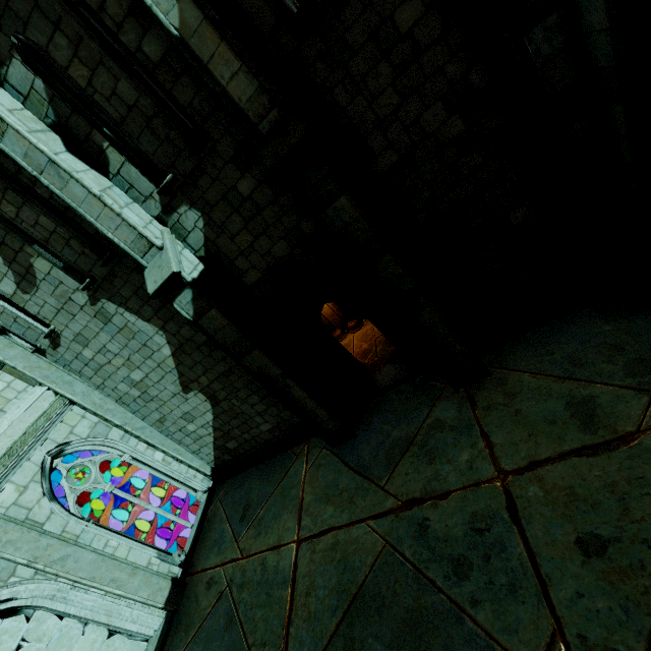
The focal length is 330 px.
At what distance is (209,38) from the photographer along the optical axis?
13.6ft

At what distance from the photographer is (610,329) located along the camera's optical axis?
5.21 meters

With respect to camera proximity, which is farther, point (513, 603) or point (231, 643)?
point (231, 643)

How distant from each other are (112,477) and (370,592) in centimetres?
738

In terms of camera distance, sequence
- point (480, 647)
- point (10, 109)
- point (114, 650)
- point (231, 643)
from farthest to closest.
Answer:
1. point (114, 650)
2. point (231, 643)
3. point (10, 109)
4. point (480, 647)

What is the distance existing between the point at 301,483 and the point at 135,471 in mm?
5056

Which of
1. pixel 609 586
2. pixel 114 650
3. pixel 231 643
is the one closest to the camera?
pixel 609 586

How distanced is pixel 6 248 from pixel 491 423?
9.91 metres

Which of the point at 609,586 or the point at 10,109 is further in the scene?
the point at 10,109

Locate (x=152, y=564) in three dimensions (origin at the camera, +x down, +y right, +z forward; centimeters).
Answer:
(589, -428, 804)

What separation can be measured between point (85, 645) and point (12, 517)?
3.09 m

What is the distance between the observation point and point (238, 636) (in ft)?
20.2

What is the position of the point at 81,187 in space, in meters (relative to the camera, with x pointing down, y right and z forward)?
(-2.27, -4.01, 5.35)

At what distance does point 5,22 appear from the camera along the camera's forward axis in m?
4.55

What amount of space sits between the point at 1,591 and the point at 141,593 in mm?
2548

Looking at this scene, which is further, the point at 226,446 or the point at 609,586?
the point at 226,446

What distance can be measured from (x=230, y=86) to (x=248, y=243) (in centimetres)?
242

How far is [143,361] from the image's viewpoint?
26.6 feet

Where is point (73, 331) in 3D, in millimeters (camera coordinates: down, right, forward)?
(134, -6039, 7809)

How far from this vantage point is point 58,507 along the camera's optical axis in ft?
24.0

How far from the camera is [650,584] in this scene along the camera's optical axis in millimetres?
3295

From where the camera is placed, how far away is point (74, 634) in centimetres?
675

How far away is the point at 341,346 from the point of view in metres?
7.59
